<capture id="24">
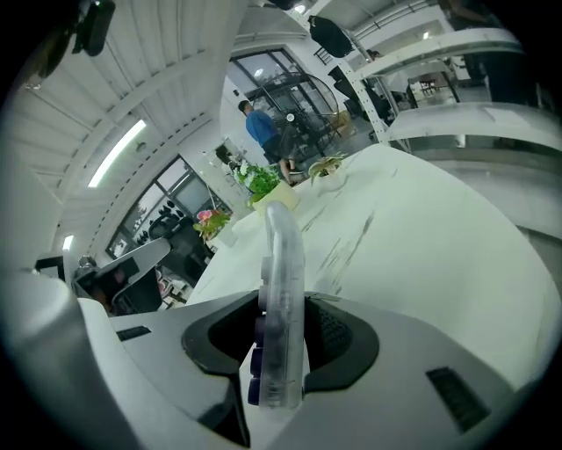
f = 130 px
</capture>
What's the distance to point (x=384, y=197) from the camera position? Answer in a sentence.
From where the picture was taken, point (x=384, y=197) is about 17.9 cm away.
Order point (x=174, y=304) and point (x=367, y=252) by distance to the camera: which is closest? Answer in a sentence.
In this photo, of point (x=174, y=304) and point (x=367, y=252), the one closer to the camera is point (x=367, y=252).
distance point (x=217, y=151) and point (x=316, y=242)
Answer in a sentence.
The distance separating point (x=217, y=151) and point (x=316, y=242) is roughly 331.8 cm.
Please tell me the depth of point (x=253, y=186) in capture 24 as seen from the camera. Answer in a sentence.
Point (x=253, y=186) in capture 24 lies at roughly 31.5 cm from the camera.
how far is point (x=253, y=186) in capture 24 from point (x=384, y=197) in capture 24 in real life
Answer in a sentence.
The segment joining point (x=384, y=197) in capture 24 and point (x=253, y=186) in capture 24 has a length of 27.6 cm.
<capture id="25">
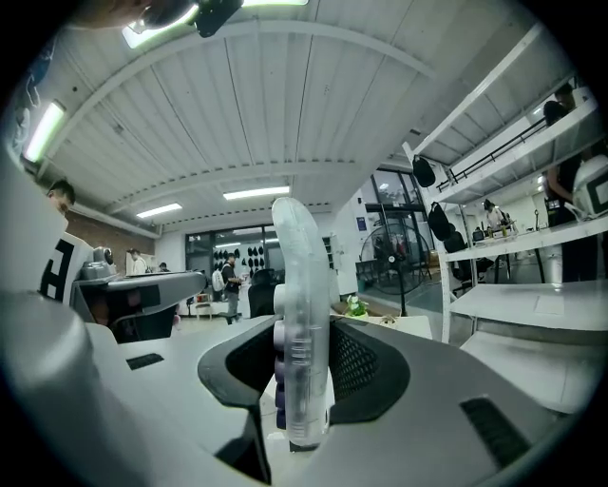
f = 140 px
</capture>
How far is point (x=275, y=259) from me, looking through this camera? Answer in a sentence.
The range from the camera to point (x=275, y=259) is 410.9 cm.
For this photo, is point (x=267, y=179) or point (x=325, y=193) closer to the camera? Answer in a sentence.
Weighing point (x=267, y=179) against point (x=325, y=193) for camera distance, the nearer is point (x=267, y=179).
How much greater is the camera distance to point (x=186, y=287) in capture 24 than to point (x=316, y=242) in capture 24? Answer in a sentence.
Along the depth axis, point (x=186, y=287) in capture 24 lies beyond point (x=316, y=242) in capture 24 by 256.0 cm.
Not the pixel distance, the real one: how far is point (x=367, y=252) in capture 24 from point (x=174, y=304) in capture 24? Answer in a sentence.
Measured in 3D, the distance from point (x=367, y=252) in capture 24 to point (x=174, y=304) in capture 24 is 433.0 cm.
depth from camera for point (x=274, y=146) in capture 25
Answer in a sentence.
Point (x=274, y=146) in capture 25 lies at roughly 184.7 cm from the camera.
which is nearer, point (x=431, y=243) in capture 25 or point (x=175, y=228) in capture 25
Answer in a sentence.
Of point (x=431, y=243) in capture 25 and point (x=175, y=228) in capture 25, the lower depth value goes to point (x=175, y=228) in capture 25.
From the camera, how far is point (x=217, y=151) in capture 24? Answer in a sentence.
The depth at point (x=217, y=151) in capture 24 is 260.0 cm.
